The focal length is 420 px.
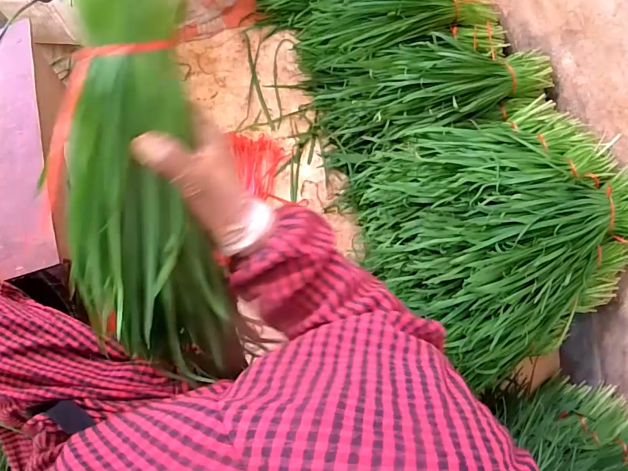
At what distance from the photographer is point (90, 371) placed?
15.62 inches

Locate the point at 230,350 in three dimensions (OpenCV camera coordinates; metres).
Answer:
(-0.076, 0.110, 0.388)

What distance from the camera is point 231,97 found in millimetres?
891

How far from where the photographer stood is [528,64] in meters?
0.80

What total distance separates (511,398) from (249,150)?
2.805 ft

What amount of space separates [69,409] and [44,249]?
10.49 inches

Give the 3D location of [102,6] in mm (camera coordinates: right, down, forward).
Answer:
(-154, -178, 259)

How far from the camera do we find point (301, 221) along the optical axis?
0.36 meters

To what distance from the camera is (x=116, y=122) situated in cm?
28.7

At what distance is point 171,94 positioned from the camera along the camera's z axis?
0.31 metres

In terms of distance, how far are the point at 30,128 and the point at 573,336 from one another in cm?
125.5

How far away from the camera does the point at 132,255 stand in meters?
0.33

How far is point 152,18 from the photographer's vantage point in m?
0.28

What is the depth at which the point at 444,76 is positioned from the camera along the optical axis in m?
0.76

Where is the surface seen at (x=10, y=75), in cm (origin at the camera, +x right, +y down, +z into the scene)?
(-47.7, -26.0, 51.2)

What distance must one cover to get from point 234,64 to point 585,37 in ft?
2.69
